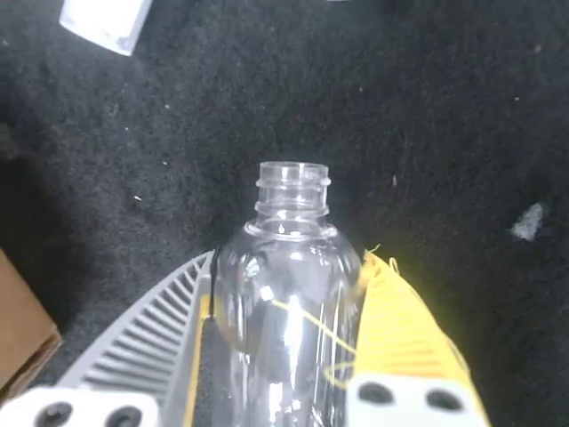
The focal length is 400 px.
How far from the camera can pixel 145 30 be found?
0.397ft

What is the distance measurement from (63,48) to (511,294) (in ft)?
0.53

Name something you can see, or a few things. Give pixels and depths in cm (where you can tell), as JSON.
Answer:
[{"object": "black table", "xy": [462, 107], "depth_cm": 12.3}, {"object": "clear bottle", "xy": [292, 191]}, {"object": "cardboard box", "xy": [18, 333], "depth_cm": 12.4}]

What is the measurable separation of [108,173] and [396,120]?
9.3 centimetres

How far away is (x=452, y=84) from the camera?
0.12 metres

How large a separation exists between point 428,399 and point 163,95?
0.348ft

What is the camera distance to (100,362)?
83 mm

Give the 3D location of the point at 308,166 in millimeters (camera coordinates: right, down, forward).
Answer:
(9, -11, 107)

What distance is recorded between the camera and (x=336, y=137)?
0.413ft

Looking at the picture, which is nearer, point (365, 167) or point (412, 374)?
point (412, 374)

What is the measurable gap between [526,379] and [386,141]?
0.10 m

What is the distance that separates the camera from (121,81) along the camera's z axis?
124mm

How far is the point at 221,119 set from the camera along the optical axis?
0.13 metres

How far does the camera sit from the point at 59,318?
14.1cm

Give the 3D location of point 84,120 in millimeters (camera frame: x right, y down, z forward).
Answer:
(-59, -27, 127)

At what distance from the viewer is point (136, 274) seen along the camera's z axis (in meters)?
0.14

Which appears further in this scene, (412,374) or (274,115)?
(274,115)

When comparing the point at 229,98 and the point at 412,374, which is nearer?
the point at 412,374
